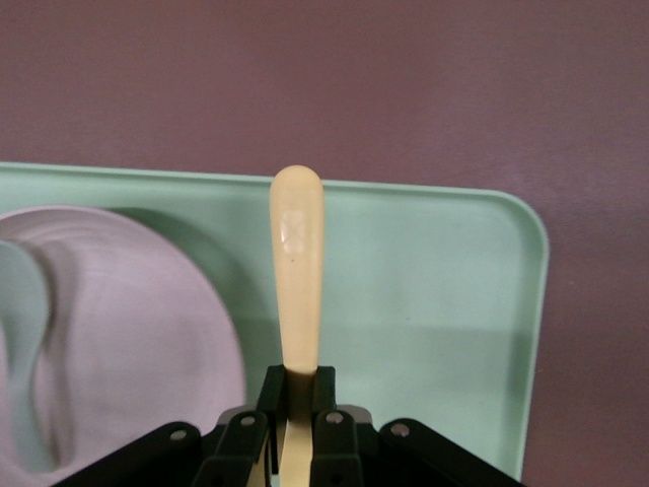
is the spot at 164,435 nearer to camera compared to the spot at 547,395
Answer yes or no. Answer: Yes
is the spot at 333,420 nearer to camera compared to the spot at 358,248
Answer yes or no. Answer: Yes
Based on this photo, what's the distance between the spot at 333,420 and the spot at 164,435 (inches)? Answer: 1.9
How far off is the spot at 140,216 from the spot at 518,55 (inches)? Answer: 9.2
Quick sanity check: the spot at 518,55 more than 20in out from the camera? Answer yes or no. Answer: No
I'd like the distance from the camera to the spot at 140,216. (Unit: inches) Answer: 9.2
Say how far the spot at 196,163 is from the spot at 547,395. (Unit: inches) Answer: 9.8
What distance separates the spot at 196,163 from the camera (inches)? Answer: 9.1
